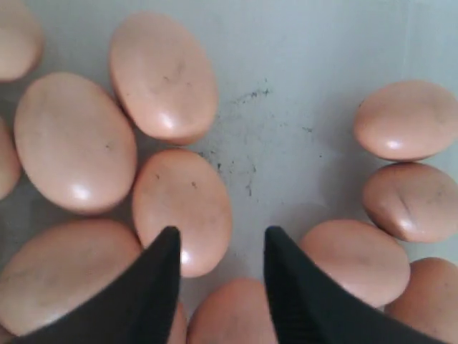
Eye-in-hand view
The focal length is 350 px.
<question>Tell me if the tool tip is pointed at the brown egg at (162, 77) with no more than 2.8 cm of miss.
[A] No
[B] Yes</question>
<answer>A</answer>
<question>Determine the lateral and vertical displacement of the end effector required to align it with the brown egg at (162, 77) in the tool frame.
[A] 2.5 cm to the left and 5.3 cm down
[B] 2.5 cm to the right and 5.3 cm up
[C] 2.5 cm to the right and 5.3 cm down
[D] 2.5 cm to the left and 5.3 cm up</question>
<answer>D</answer>
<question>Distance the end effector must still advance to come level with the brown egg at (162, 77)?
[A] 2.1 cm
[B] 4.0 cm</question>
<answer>B</answer>
